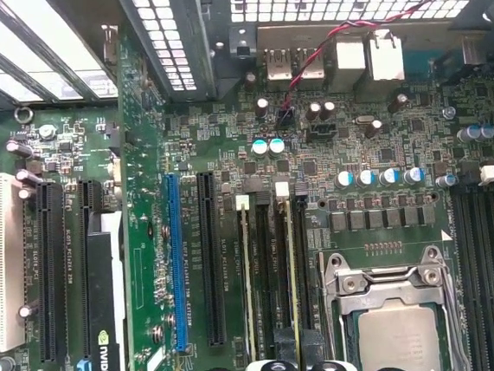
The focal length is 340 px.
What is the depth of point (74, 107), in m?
0.187
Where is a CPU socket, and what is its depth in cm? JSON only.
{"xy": [398, 334], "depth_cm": 18.2}
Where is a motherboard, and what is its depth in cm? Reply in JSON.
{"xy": [389, 147], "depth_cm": 19.9}
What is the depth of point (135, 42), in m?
0.133
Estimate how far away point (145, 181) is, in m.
0.137
